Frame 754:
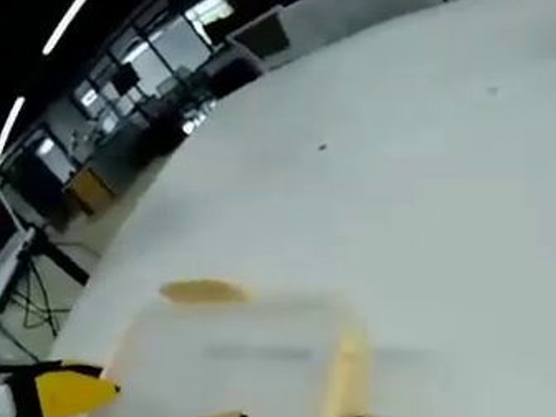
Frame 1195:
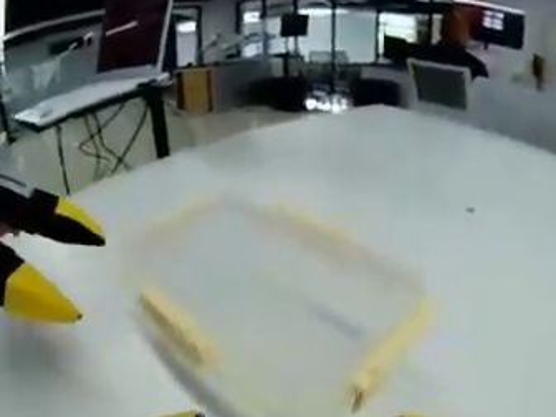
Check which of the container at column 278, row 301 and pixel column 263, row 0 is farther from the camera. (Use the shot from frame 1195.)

Pixel column 263, row 0, it's more distant.

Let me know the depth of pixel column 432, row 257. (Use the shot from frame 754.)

Estimated at 21.4 centimeters.

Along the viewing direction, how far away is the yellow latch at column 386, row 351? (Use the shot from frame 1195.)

That's 17.0 centimeters.

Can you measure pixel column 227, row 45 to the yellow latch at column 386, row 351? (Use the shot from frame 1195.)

About 565.9 centimeters.

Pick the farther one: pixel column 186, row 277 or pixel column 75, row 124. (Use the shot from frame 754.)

Pixel column 75, row 124.

